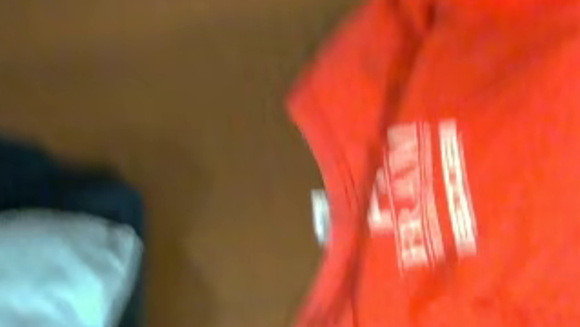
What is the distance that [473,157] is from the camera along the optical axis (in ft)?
1.491

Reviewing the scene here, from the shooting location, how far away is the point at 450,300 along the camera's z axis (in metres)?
0.438

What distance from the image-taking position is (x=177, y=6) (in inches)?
20.07

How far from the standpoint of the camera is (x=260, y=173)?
1.556 ft

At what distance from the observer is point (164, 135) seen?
1.606 feet

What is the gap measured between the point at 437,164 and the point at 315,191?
0.096 meters

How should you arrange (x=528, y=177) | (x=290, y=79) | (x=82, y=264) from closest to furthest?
(x=82, y=264) → (x=528, y=177) → (x=290, y=79)

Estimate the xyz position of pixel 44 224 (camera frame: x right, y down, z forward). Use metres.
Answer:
(-0.166, 0.042, 0.399)

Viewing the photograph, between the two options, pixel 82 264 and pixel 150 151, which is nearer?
pixel 82 264

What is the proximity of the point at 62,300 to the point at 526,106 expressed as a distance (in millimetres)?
365

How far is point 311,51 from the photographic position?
48.8cm

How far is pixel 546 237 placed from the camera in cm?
43.9

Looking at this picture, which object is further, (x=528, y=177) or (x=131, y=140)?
(x=131, y=140)

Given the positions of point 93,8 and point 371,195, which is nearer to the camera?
point 371,195

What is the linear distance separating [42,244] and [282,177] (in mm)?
183

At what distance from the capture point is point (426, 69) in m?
0.472

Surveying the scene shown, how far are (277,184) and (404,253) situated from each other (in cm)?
11.3

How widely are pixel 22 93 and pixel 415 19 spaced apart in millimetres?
334

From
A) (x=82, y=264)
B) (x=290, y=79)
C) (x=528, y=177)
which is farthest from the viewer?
(x=290, y=79)

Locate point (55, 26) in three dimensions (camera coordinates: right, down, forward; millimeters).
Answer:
(-201, -117, 520)

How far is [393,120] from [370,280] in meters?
0.126

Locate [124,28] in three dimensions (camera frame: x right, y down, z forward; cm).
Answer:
(-14.0, -11.4, 51.2)

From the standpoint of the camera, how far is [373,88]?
18.75 inches
